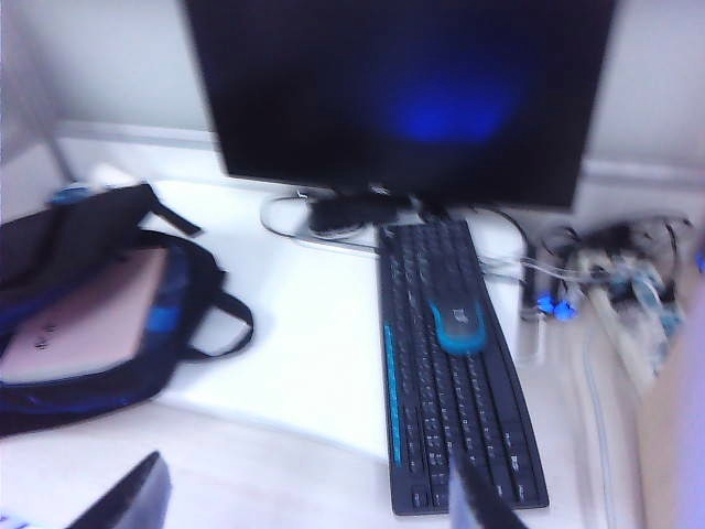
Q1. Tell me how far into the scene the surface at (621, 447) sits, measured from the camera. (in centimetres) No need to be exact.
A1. About 56 cm

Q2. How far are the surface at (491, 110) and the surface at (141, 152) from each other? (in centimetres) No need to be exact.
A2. About 71 cm

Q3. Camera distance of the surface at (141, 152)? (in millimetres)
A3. About 996 mm

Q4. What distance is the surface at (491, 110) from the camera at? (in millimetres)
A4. About 612 mm

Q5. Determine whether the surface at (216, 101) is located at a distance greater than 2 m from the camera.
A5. No

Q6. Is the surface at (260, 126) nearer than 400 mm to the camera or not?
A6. No

